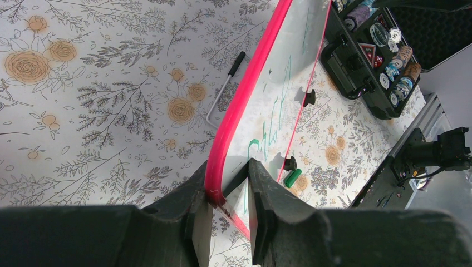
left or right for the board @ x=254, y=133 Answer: right
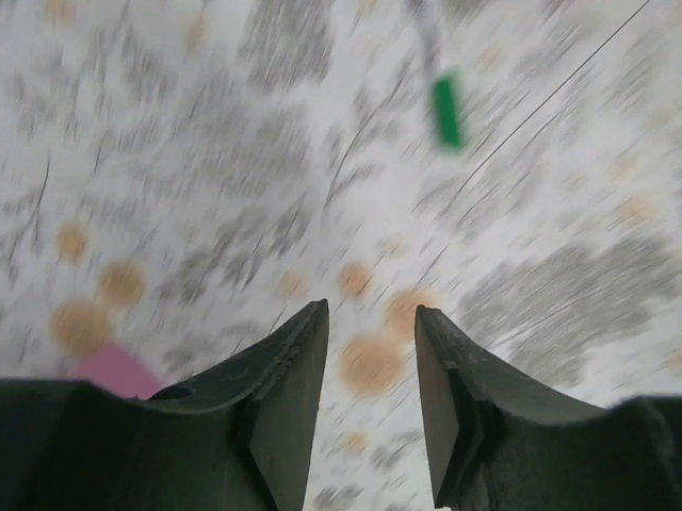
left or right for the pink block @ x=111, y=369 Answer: left
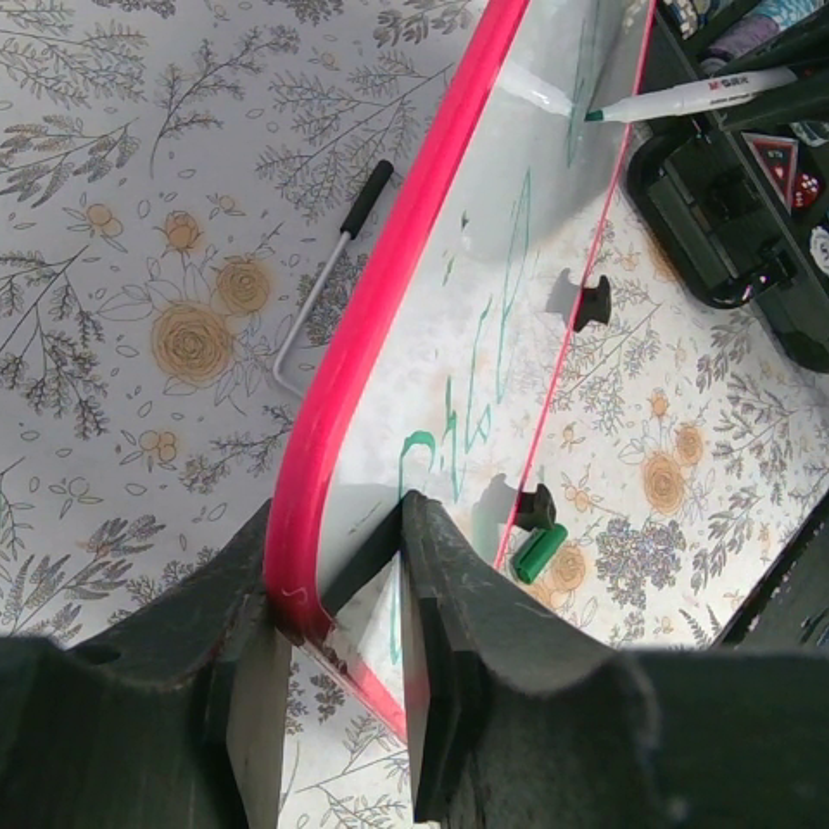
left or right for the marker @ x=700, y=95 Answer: right
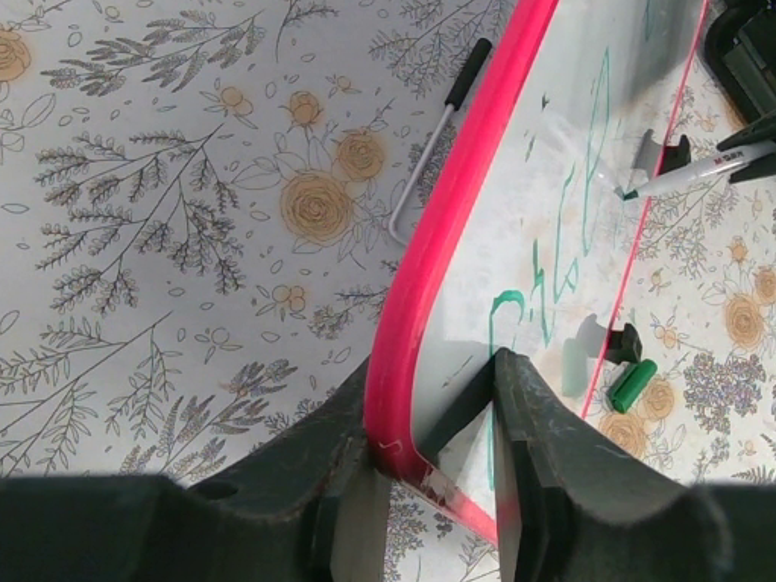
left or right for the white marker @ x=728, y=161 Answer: right
